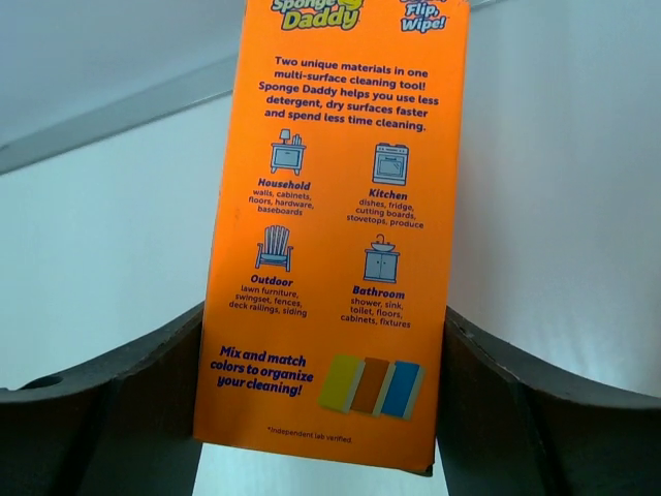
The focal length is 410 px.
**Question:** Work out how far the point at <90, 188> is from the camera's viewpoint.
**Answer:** Around 269 mm.

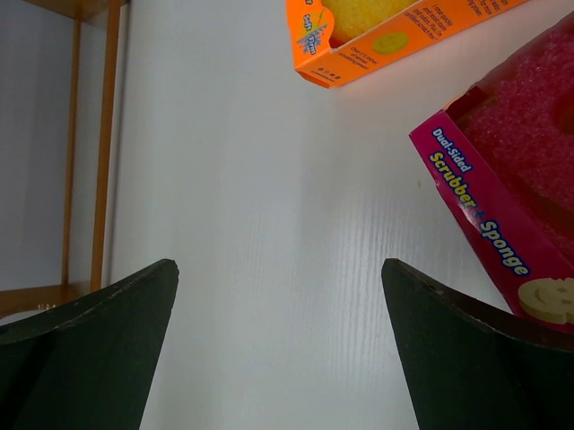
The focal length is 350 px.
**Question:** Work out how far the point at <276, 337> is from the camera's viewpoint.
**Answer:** Around 276 mm.

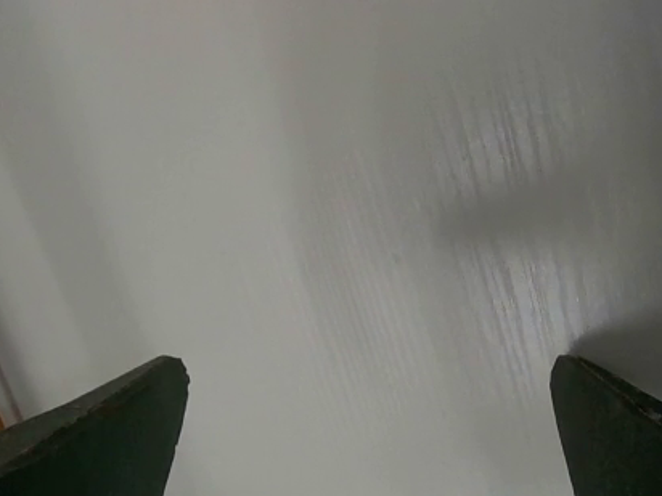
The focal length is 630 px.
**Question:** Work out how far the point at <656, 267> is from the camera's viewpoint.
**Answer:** Around 121 mm.

